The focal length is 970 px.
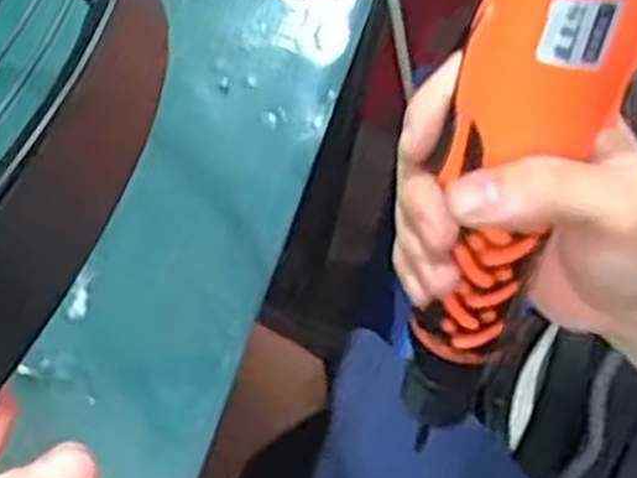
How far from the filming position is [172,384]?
1.555 ft

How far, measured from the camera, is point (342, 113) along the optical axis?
117.4 centimetres

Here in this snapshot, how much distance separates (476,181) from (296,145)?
0.720ft

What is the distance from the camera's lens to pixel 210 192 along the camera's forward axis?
1.720 ft

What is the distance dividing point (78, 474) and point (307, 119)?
373 mm

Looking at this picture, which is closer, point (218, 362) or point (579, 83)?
point (579, 83)

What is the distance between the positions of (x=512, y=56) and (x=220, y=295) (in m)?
0.225

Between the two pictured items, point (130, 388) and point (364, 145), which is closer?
point (130, 388)

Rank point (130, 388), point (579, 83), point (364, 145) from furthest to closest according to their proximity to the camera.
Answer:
point (364, 145) > point (130, 388) > point (579, 83)

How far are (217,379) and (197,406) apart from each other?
1.7 centimetres

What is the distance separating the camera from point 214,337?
0.484 metres

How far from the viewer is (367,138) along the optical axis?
1.218 metres

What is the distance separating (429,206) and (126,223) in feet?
0.671

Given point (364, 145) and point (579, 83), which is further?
point (364, 145)

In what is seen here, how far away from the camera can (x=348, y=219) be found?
1268 millimetres

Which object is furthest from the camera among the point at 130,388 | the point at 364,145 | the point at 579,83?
the point at 364,145

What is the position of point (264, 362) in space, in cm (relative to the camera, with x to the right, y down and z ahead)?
(-4.2, 8.9, 72.1)

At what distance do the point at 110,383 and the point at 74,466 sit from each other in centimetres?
28.1

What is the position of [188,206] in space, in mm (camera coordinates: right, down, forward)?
(-71, -18, 518)

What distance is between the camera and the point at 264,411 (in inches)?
28.22

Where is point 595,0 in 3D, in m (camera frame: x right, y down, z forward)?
(0.079, -0.069, 0.290)

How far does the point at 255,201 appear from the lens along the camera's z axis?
521 millimetres

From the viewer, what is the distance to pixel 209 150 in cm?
53.8
